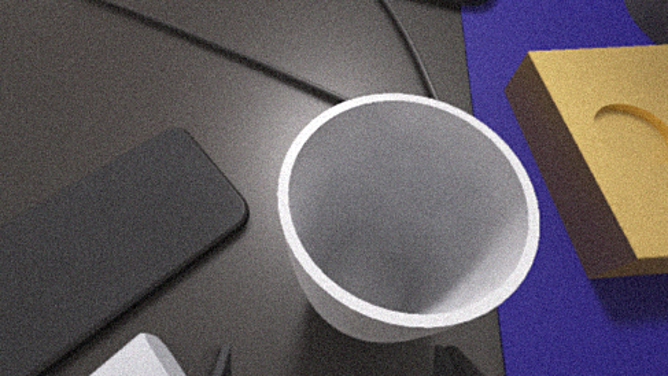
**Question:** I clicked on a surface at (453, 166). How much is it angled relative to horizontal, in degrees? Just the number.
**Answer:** 89

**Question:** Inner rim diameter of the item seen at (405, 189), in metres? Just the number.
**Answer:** 0.055

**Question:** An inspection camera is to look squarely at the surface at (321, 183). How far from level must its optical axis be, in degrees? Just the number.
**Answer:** 3

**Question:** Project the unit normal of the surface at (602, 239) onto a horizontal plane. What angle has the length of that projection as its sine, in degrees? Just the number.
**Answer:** 90

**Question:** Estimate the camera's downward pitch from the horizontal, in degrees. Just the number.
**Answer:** 62

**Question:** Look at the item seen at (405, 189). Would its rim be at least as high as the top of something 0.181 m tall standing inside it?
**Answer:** No.

